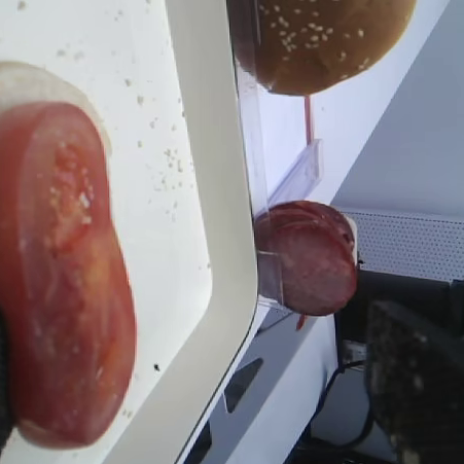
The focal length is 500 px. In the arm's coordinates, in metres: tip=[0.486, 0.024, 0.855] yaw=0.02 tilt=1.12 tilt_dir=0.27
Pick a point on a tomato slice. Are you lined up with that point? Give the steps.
Tomato slice: pixel (47, 247)
Spot straight below the gripper: (105, 322)
Offset right in the image ≈ -0.020 m
Offset up in the image ≈ 0.023 m
Image right, in the arm's axes = (cos(yaw), sin(yaw)) = (cos(0.02), sin(0.02)) = (1.000, 0.020)
Image up, in the arm's axes = (-sin(yaw), cos(yaw)) = (-0.020, 1.000)
Move = offset right · image right + offset up · image up = -0.020 · (1.000, 0.020) + 0.023 · (-0.020, 1.000) = (-0.020, 0.023) m
Target = tip + move = (0.486, 0.024) + (-0.020, 0.023) = (0.466, 0.047) m
Length of the move = √((-0.020)² + 0.023²) = 0.030 m
Lined up (within 0.02 m)? 0.030 ≥ 0.02, so no
